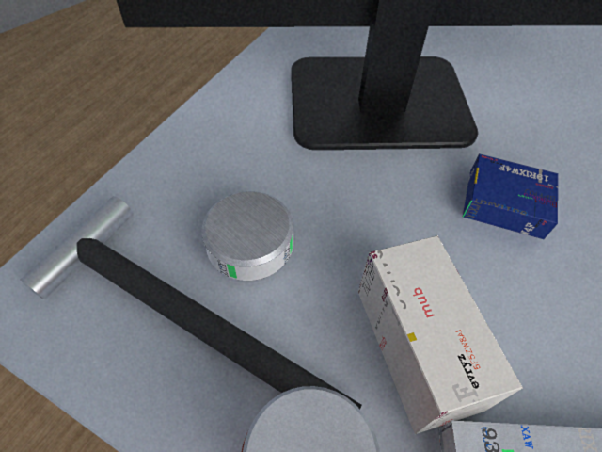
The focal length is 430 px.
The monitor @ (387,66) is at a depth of 476 millimeters.
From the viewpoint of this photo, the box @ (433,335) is 304 millimeters away.
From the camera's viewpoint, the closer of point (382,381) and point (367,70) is point (382,381).
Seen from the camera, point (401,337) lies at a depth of 314 millimeters.
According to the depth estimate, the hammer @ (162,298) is 366 millimeters from the camera.
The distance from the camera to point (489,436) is 302 millimeters.
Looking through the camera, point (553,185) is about 441 millimeters away.
